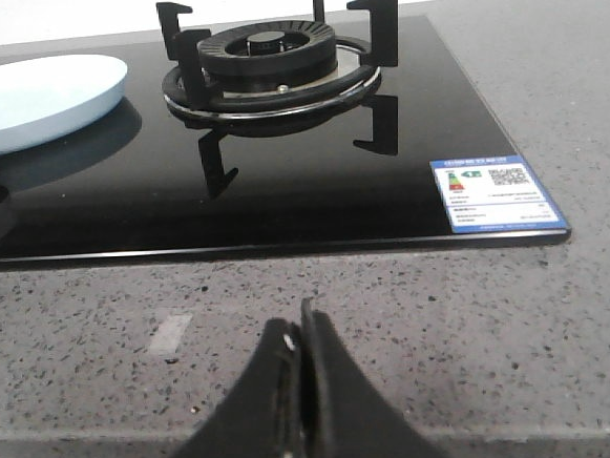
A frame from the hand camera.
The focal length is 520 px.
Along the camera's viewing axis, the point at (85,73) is 44cm out.
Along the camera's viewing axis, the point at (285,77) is 37cm out.
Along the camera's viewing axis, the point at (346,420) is 7cm out.
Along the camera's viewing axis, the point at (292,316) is 20cm out.
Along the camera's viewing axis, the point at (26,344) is 20cm out.
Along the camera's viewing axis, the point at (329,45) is 39cm out.
